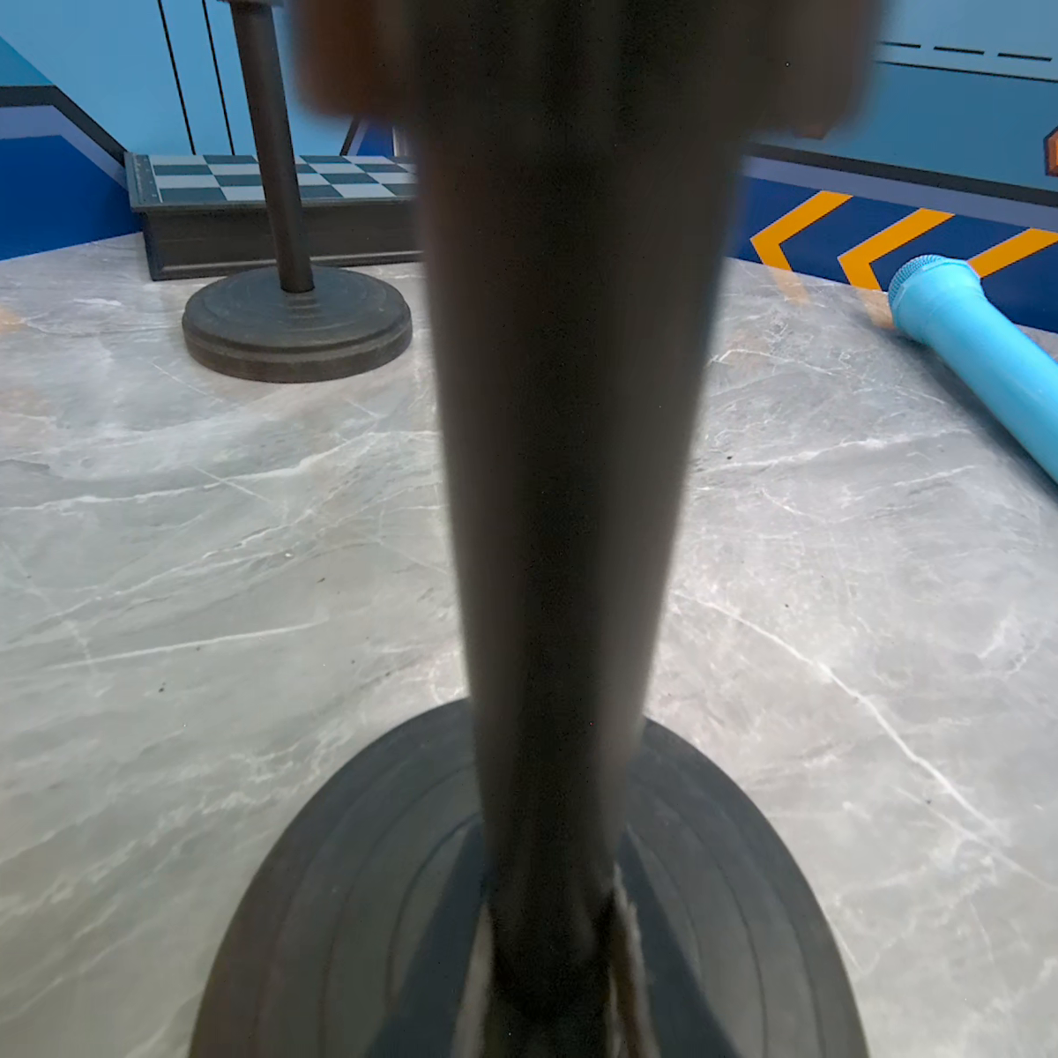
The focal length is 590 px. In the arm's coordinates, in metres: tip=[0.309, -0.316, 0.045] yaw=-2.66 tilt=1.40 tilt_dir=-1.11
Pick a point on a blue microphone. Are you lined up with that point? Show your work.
Blue microphone: pixel (1033, 393)
Spot straight below the gripper: (552, 853)
Gap right in the picture: about 0.236 m
Gap up in the picture: about 0.215 m
Picture right, in the arm's axes = (cos(yaw), sin(yaw)) = (cos(-2.66), sin(-2.66)) = (-0.886, -0.463)
Picture up, in the arm's axes = (-sin(yaw), cos(yaw)) = (0.463, -0.886)
Move = gap right * picture right + gap up * picture up = 0.236 * (-0.886, -0.463) + 0.215 * (0.463, -0.886) = (-0.110, -0.300) m
Goal = tip + move = (0.309, -0.316) + (-0.110, -0.300) = (0.199, -0.616) m
Distance to move = sqrt((-0.110)^2 + (-0.300)^2) = 0.320 m
Lined up (within 0.02 m)? 0.320 >= 0.02, so no
